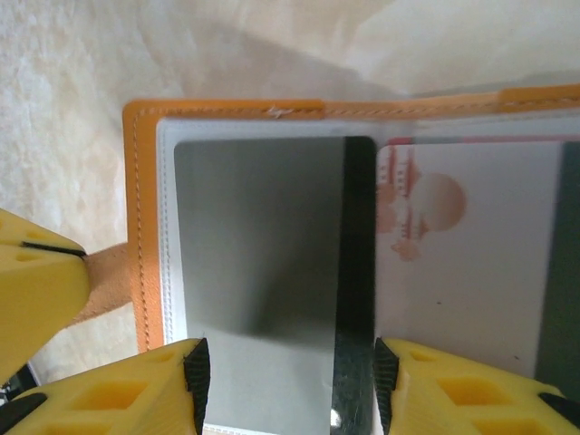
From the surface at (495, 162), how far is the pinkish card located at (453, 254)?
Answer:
About 21 mm.
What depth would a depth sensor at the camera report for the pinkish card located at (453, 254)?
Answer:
About 78 mm.
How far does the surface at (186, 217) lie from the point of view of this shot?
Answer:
About 103 mm.
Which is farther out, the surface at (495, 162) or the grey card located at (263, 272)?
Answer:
The grey card located at (263, 272).
